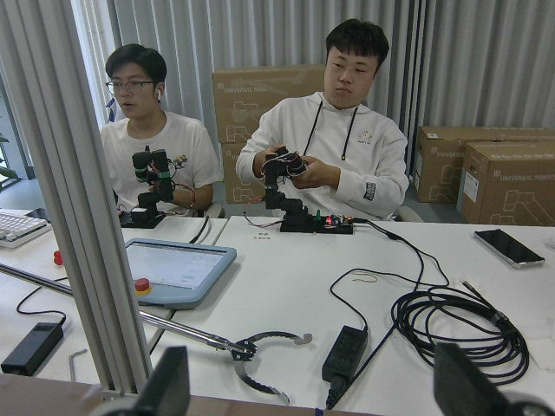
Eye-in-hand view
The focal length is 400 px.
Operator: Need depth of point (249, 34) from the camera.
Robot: 293.0 cm
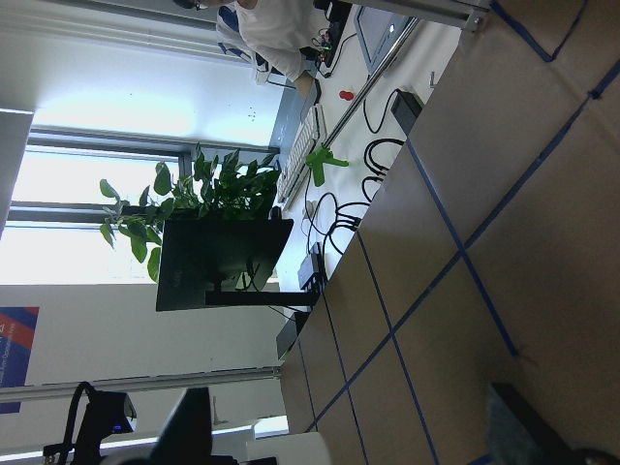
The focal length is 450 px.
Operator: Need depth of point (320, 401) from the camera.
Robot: 112.1 cm
